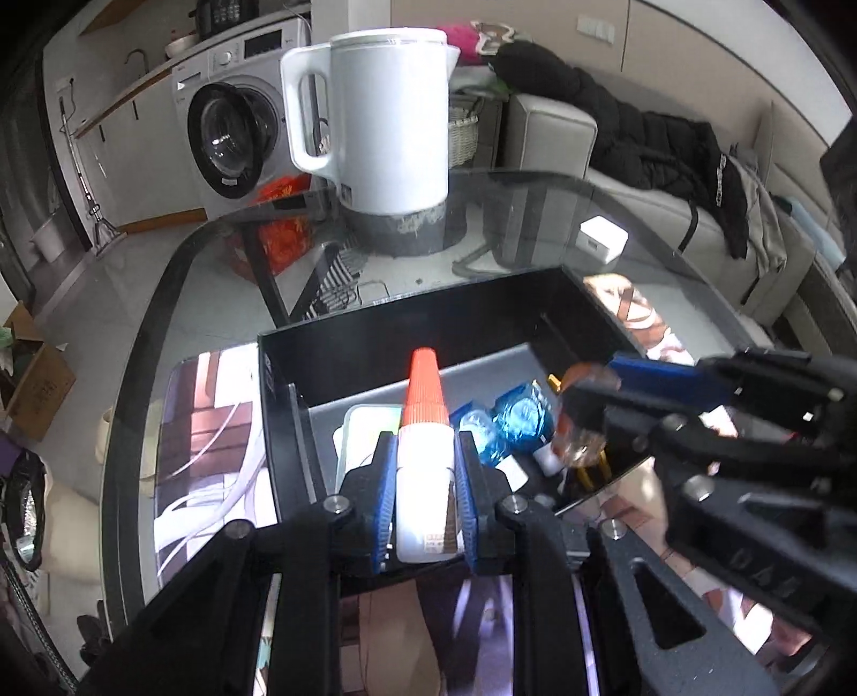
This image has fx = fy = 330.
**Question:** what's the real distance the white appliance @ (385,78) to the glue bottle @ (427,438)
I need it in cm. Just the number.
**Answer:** 33.6

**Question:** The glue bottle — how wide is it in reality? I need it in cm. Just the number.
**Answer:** 2.0

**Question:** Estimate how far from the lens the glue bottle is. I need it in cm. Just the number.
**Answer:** 11.2

